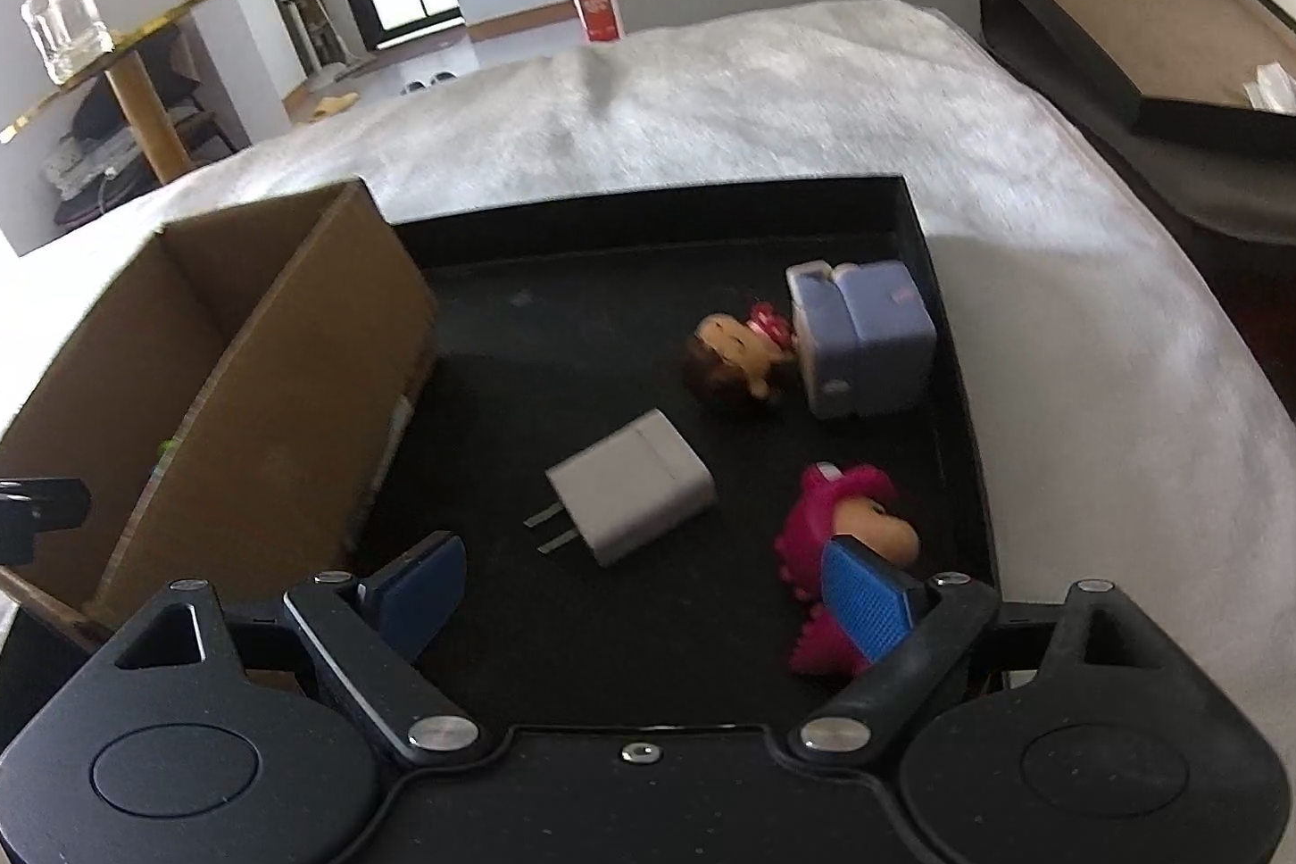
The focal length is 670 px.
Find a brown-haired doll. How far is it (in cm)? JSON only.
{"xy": [734, 361], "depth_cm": 22.8}
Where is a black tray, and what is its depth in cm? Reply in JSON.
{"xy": [623, 212], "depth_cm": 31.5}
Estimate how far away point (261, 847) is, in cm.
3.6
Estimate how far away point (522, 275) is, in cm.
33.2
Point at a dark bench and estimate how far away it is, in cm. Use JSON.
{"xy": [1174, 184], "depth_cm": 31.3}
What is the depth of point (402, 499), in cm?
24.7
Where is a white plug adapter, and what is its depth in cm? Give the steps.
Location: (632, 486)
Opposite edges: (572, 522), (693, 450)
Apparent size = sqrt((693 - 572)**2 + (522 - 450)**2) = 141 px
Physical size ~ 4.5 cm
Depth = focal length * physical size / apparent size = 670 * 4.5 / 141 = 21.4 cm
